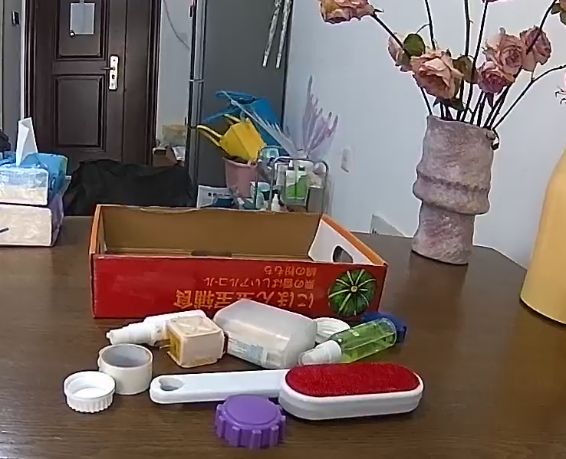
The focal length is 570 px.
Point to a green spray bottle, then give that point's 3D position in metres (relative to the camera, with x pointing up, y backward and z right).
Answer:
[359,338], at (-0.104, -0.557, 0.077)

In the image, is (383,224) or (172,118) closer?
(383,224)

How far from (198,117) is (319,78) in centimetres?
95.0

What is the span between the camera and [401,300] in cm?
75.4

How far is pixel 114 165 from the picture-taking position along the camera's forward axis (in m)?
2.128

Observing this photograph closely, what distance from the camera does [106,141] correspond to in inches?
196.32

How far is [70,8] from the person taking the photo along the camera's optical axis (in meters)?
4.602

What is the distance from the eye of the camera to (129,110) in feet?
16.271

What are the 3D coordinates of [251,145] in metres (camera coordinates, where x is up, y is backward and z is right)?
(0.439, -2.994, -0.152)

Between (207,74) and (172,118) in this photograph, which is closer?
(207,74)

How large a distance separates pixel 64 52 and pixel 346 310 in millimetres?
4793

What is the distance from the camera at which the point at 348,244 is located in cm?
76.0

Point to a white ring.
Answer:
(126,367)

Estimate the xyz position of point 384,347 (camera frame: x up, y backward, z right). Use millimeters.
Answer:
(-119, -589, 109)

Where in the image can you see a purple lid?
(249, 421)

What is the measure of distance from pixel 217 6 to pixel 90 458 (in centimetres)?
327.2

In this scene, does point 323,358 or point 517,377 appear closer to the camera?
point 323,358

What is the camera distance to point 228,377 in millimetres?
461

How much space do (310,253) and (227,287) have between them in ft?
0.914

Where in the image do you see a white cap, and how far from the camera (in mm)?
[88, 390], 429 mm

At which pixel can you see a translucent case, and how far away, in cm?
(264,334), 51.6 cm

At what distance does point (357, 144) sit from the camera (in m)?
2.225

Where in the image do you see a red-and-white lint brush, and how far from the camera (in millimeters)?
[343, 390], 451 millimeters
